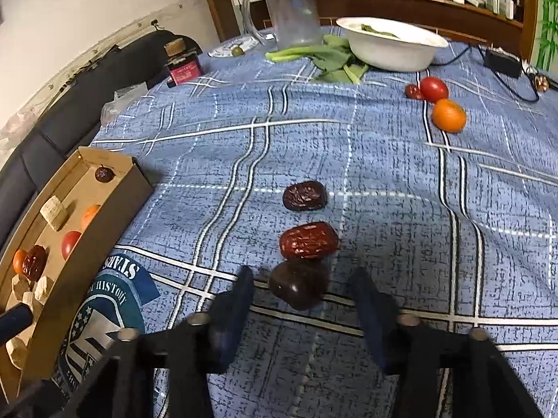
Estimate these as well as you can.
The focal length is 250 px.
**Question:** Suppose a robot labels objects in order along a horizontal pass, and the tomato at pixel column 435, row 91 gets an earlier label than the dark date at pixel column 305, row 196. Did it start at the right or left?
**Answer:** right

**Question:** To separate the dark date from the tomato at pixel column 435, row 91 by inserting the gripper between them, on which side of the tomato at pixel column 435, row 91 does it enter in the image, right or left?
**Answer:** left

